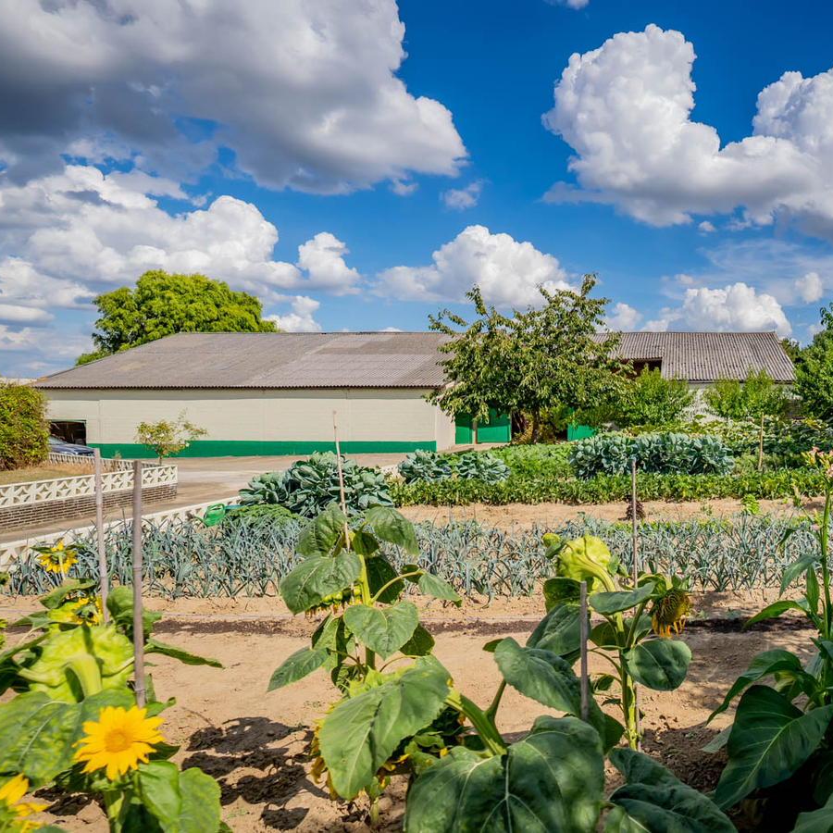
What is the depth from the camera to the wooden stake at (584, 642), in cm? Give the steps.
Edge pixels: (583, 580), (584, 721)
Real size parallel to the image plane ≈ 31.9 cm
Apparent size = √((584 - 583)² + (721 - 580)²) = 141 px
Focal length ≈ 610 px
Distance = focal length × real size / apparent size = 610 × 31.9 / 141 = 138.0 cm
